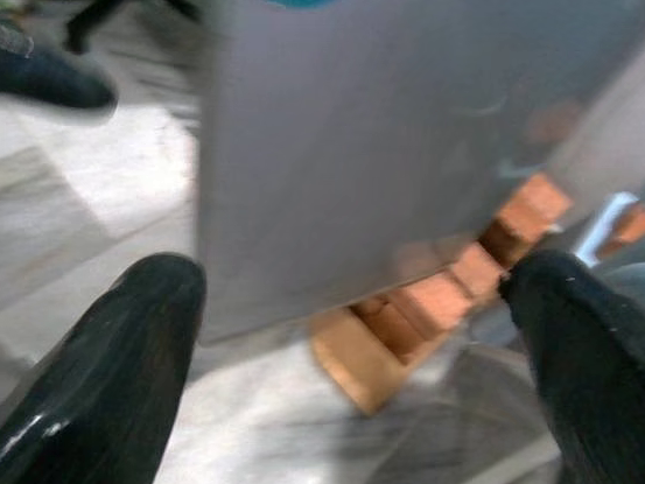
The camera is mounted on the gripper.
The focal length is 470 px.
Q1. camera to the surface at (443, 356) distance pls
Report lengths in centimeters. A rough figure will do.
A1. approximately 90 cm

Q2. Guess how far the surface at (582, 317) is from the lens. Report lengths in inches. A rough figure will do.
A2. approximately 3 in

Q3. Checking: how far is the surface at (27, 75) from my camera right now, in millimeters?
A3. approximately 168 mm

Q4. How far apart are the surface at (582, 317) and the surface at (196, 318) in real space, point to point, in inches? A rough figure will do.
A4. approximately 3 in

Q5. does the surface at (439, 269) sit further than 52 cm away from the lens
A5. yes

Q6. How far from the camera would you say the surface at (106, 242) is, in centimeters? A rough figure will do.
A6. approximately 90 cm

